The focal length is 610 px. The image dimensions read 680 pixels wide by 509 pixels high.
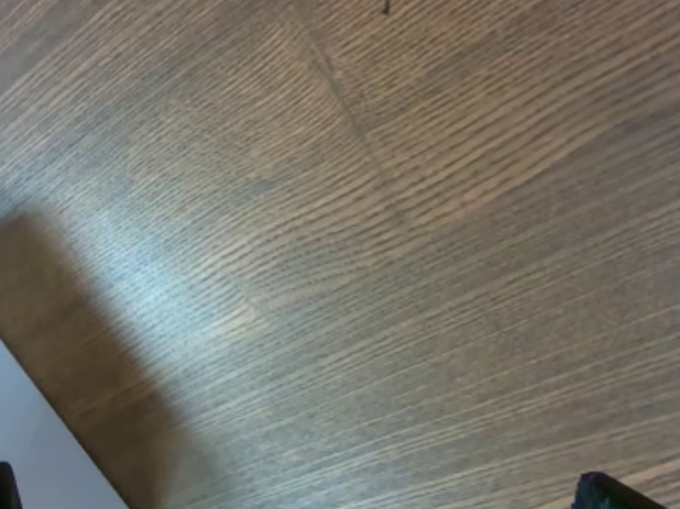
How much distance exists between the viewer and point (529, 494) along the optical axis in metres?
0.249

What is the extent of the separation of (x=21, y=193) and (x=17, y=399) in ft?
0.323

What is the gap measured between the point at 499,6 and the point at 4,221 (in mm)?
236

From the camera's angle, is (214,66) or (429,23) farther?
(214,66)

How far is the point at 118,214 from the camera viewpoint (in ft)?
0.875

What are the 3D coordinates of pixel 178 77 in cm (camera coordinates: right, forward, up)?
(-6.6, 24.8, 7.3)

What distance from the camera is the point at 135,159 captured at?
0.260 metres

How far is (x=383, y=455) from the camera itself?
0.854 ft

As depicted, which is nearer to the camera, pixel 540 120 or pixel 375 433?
pixel 540 120

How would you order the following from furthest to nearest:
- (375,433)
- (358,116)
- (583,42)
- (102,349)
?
(102,349), (375,433), (358,116), (583,42)

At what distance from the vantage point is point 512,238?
231mm

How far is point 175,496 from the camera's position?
29.0 cm

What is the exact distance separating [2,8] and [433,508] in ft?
0.942

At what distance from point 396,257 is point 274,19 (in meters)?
0.103

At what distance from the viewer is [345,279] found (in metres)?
0.249

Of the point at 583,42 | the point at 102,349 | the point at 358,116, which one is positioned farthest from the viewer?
the point at 102,349

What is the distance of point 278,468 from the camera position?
0.898ft

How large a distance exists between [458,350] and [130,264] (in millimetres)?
148

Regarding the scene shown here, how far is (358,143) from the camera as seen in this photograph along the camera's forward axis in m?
0.237

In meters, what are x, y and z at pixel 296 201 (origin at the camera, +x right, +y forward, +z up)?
(-0.018, 0.247, 0.021)

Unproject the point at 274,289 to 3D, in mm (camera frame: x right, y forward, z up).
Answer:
(-28, 257, -15)

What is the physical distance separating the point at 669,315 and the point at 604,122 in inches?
2.88

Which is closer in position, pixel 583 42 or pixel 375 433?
pixel 583 42
